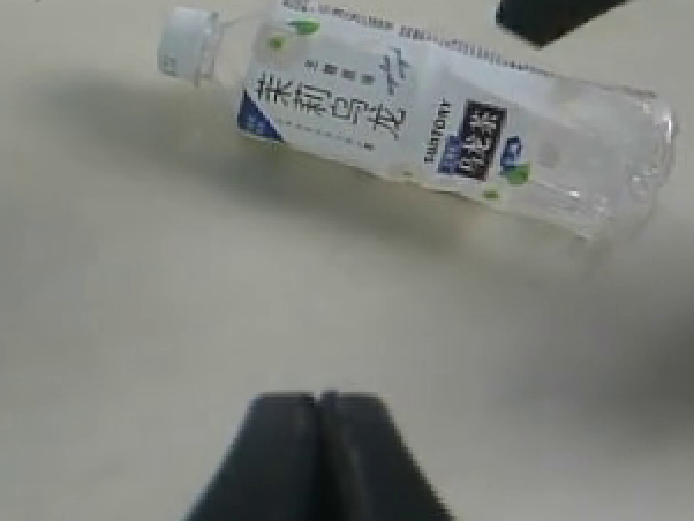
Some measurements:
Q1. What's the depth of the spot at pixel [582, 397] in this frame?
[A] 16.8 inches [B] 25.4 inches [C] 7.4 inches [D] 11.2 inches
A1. A

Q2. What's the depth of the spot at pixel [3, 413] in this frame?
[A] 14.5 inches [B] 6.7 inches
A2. A

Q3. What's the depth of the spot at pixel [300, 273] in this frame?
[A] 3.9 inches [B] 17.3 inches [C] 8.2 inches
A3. B

